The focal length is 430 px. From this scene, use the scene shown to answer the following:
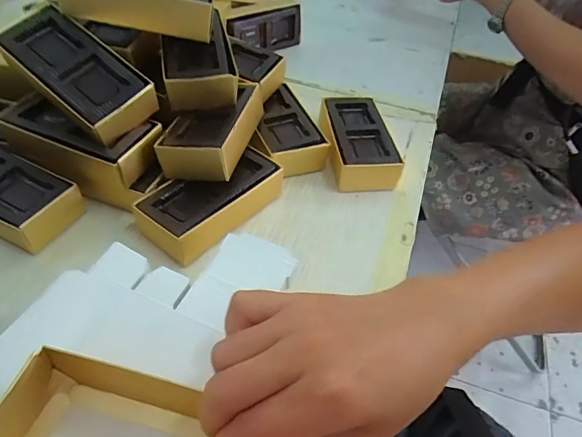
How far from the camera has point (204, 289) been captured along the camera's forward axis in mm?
273

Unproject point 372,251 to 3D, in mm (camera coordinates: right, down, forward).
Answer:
(67, 28, 357)

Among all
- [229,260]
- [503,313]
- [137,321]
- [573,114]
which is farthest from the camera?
[573,114]

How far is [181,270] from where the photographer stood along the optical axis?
1.079ft

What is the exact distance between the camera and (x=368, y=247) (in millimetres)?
360

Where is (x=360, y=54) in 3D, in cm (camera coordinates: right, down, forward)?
(9.6, -22.7, 59.9)

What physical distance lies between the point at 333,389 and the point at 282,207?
0.745 ft

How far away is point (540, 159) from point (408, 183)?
1.465 ft

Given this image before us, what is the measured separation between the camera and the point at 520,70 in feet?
2.39

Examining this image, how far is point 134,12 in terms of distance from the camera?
0.34 meters

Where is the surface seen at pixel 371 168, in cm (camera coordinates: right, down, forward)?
(7.1, -4.4, 37.8)

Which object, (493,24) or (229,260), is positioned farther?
(493,24)

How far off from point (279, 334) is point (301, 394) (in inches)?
1.09

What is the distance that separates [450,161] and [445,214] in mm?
92

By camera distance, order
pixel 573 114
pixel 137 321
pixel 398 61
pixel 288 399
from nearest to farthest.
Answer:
pixel 288 399 → pixel 137 321 → pixel 398 61 → pixel 573 114

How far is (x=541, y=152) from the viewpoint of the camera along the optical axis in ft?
2.37

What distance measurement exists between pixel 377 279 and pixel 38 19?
33.3cm

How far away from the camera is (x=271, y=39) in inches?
22.27

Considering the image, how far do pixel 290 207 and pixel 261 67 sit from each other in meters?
0.16

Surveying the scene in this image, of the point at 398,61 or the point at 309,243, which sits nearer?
the point at 309,243

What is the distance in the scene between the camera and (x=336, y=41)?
616 mm

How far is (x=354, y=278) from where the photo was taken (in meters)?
0.34
